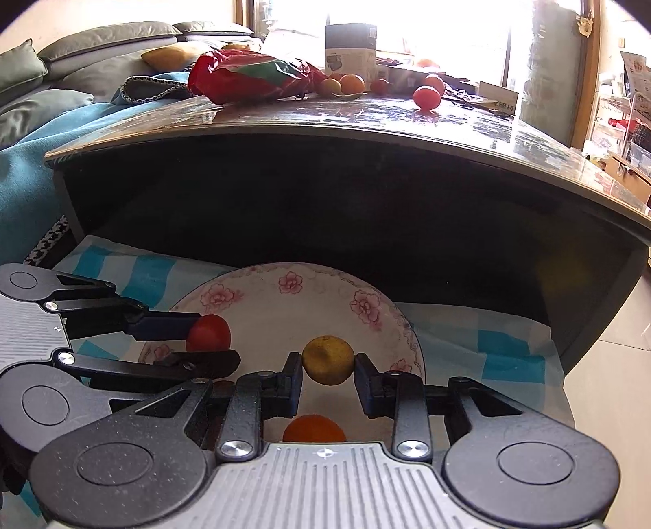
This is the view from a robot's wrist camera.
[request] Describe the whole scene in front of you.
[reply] A black gripper holds a brownish-yellow round item above a white plate with pink flowers, which sits on a blue and white checked cloth. Behind it is a glossy table with a dark side, holding a red bag and several round fruits. Cushions are piled at the upper left, and bright light comes through a window at the back.
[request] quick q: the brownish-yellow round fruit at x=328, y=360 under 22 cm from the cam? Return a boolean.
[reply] True
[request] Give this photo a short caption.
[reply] A robot gripper holds a small round item over a flower-patterned plate beside a glossy table.
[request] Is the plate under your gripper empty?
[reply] No, there are round, fruit-like items on it.
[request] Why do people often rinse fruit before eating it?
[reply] Rinsing helps remove dirt, germs and residue from the skin.
